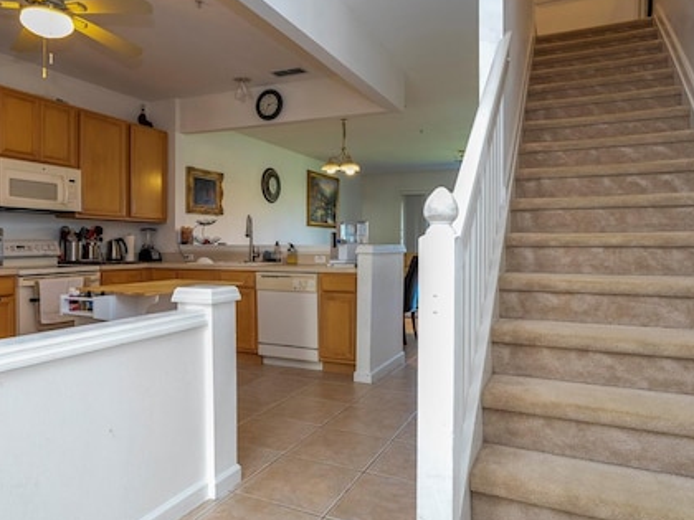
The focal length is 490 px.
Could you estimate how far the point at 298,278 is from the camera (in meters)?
4.09

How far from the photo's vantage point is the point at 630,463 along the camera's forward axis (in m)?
1.68

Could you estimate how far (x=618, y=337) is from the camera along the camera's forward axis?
1.88 meters

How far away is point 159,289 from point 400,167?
743 centimetres

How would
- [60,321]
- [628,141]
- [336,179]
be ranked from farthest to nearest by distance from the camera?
[336,179], [60,321], [628,141]

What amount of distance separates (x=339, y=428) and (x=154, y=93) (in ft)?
13.1

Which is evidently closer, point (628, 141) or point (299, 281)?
point (628, 141)

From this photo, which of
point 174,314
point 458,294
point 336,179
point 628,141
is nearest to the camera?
point 458,294

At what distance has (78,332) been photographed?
149 centimetres

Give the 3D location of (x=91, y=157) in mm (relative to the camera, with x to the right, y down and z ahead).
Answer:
(-2361, -946, 4313)

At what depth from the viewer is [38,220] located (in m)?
4.20

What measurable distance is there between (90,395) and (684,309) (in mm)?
2222

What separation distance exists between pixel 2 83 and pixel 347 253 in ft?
10.5

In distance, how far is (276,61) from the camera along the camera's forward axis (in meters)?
4.21

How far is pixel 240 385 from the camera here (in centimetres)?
366

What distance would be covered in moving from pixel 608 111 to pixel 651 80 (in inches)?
16.3

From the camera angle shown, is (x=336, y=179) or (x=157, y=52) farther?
(x=336, y=179)

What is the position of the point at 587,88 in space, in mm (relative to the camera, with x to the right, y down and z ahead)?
(1734, -1253, 3641)

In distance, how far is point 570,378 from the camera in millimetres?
1943

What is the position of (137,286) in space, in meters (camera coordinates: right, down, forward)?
(-1.18, 0.15, 2.66)

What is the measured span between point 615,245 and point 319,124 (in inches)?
166

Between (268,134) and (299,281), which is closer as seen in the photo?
(299,281)

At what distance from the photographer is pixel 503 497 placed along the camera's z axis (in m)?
1.59
